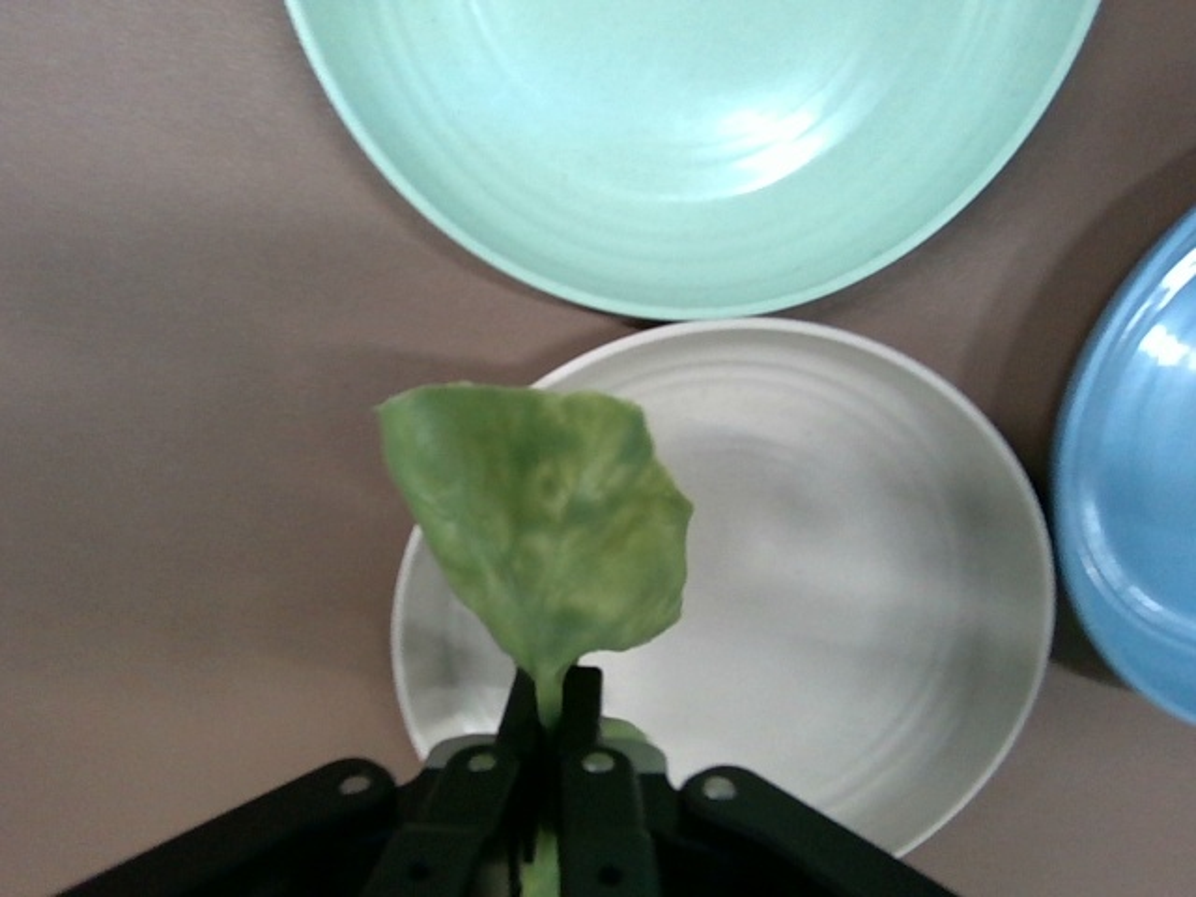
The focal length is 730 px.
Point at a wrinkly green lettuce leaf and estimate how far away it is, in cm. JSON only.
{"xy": [546, 527], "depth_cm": 14.0}
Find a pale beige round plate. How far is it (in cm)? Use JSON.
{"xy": [823, 600], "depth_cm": 23.2}
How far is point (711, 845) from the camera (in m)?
0.105
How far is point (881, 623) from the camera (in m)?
0.233
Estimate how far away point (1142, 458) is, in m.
0.217
